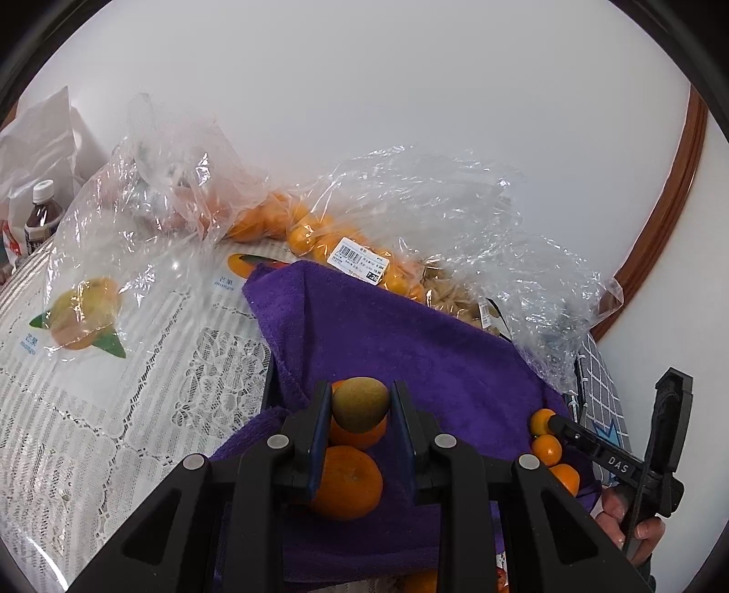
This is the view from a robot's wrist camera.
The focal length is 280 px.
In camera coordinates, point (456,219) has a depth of 339 mm.
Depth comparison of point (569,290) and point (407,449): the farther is point (569,290).
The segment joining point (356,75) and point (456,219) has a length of 233 mm.
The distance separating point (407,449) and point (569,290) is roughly 317 mm.
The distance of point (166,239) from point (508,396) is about 366 mm.
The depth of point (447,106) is 285 mm.
